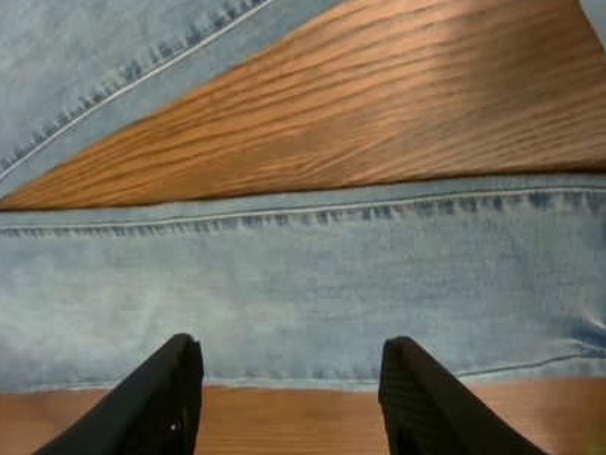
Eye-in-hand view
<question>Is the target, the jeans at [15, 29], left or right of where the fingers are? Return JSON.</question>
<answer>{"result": "left"}</answer>
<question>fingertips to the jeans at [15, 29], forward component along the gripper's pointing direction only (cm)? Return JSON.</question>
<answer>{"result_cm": 26.0}</answer>
